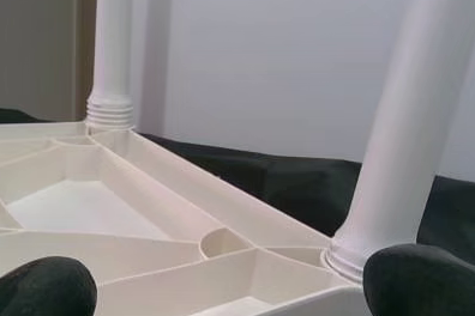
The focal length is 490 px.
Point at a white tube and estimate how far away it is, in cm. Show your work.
Pixel: (443, 22)
Edges: (383, 95), (451, 118)
Apparent size = sqrt((451 - 383)^2 + (118 - 95)^2) = 72 px
Real size ≈ 3.5 cm
Distance = focal length * real size / apparent size = 490 * 3.5 / 72 = 23.8 cm
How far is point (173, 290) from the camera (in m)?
0.248
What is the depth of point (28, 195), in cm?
40.4
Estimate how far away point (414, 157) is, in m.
0.244
